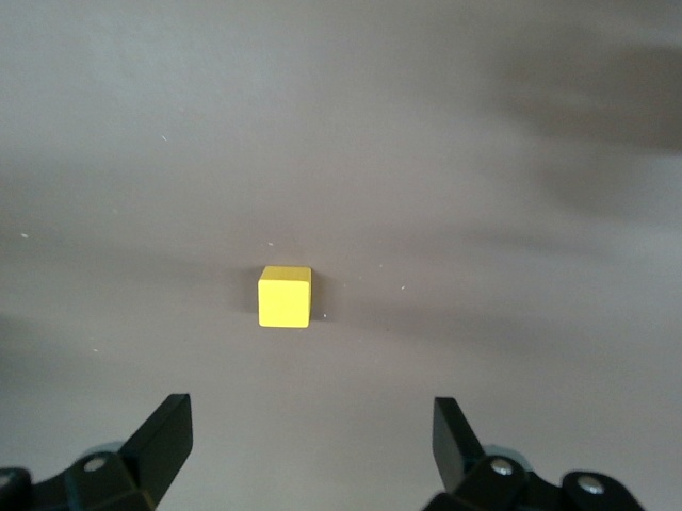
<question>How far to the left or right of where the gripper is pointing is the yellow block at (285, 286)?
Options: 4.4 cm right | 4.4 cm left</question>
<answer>4.4 cm left</answer>
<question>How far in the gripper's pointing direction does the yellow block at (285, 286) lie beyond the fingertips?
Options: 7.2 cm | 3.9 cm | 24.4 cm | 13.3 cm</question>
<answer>24.4 cm</answer>
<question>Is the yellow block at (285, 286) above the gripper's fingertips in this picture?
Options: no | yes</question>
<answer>yes</answer>
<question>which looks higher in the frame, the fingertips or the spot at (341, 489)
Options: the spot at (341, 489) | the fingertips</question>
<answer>the fingertips</answer>
